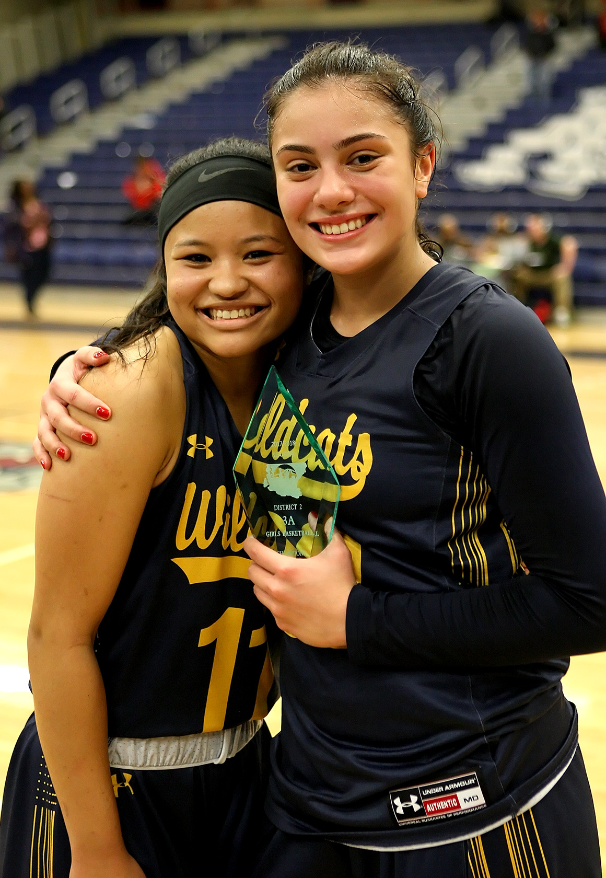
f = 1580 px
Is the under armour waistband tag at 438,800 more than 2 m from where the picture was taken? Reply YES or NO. NO
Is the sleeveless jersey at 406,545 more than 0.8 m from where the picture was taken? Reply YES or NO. YES
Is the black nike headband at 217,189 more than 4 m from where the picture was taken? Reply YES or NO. NO
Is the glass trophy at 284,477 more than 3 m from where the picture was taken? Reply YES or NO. NO
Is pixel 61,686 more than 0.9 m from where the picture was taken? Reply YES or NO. YES
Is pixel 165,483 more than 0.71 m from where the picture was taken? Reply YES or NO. YES
